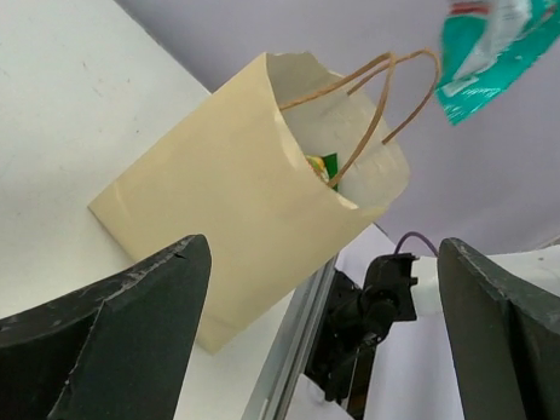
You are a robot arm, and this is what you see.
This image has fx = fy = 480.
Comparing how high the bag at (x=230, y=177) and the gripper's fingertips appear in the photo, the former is higher.
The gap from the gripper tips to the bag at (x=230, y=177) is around 0.272 metres.
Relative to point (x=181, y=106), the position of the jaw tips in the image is lower.
